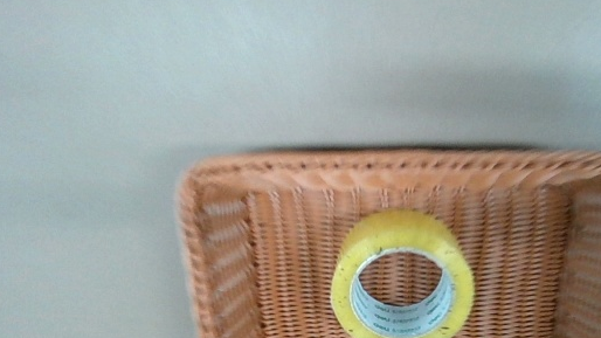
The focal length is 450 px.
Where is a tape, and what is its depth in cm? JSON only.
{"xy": [400, 240], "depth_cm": 34.3}
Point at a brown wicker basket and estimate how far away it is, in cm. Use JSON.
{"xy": [409, 161], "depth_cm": 31.1}
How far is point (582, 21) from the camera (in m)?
0.34
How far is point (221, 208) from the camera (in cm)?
35.6
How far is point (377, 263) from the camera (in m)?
0.40
